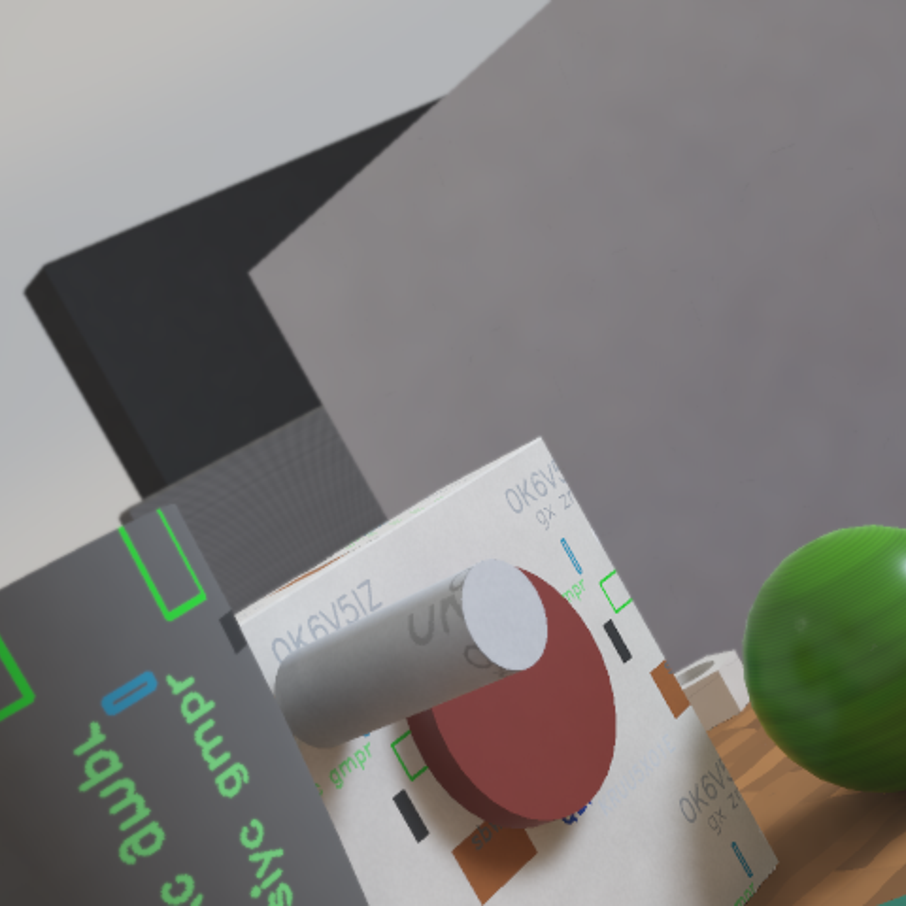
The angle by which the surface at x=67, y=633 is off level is 88°.
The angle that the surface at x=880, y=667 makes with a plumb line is 11°.
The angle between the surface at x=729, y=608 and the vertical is 0°.
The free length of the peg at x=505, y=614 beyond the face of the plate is 4.5 cm.
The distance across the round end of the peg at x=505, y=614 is 1.7 cm.
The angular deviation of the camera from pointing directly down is 89°.
